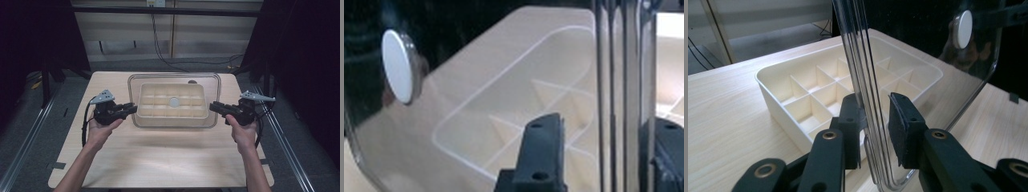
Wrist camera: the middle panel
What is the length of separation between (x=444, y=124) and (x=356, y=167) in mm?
380

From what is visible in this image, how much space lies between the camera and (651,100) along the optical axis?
76mm

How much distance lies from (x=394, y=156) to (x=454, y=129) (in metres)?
0.087

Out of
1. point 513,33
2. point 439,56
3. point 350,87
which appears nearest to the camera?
point 513,33

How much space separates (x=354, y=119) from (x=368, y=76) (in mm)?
58

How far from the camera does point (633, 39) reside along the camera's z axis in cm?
7.1

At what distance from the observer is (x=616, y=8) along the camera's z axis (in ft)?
0.229

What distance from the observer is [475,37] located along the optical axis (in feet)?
0.592

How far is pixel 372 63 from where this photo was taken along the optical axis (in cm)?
27.7

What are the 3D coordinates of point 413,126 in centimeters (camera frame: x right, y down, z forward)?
(-6.0, 1.9, 25.4)

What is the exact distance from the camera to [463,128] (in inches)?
8.21

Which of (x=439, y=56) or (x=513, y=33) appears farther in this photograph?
(x=439, y=56)

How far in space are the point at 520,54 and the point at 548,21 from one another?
0.031 m

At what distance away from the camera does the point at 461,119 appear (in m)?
0.208

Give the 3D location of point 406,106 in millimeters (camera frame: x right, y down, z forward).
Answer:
(-65, 7, 257)

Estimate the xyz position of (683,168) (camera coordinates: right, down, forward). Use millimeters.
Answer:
(33, 14, 75)

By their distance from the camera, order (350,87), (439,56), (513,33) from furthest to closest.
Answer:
(350,87)
(439,56)
(513,33)

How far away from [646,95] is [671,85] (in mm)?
319

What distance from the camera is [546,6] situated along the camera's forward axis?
12.3 centimetres

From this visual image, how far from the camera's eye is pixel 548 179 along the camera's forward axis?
76mm

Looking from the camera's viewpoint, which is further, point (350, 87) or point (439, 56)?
point (350, 87)

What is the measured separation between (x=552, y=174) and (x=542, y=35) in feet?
0.207

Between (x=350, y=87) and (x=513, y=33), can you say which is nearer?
(x=513, y=33)
